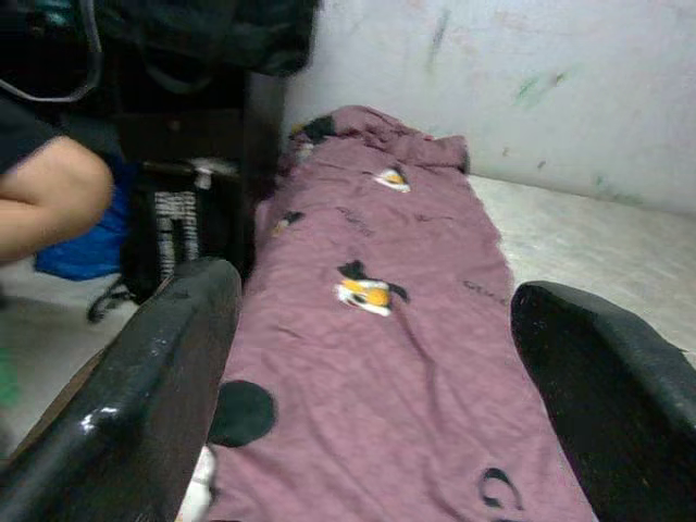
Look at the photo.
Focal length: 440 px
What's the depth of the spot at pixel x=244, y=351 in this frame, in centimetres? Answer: 56.1
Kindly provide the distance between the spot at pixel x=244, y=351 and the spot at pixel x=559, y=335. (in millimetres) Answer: 520
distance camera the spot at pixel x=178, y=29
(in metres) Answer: 0.830
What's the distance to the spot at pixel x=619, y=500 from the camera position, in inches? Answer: 2.6
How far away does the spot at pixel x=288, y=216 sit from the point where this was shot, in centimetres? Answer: 90.2
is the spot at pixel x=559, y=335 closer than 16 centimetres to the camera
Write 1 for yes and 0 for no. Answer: 1
